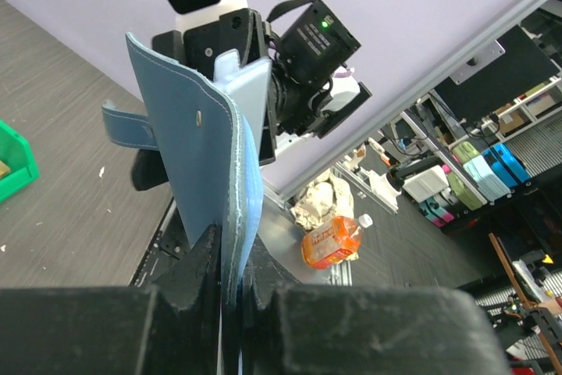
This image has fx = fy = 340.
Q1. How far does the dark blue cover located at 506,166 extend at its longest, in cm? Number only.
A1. 52.4

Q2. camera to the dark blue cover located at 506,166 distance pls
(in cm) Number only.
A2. 386.9

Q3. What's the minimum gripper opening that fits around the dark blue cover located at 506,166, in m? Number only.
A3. 0.284

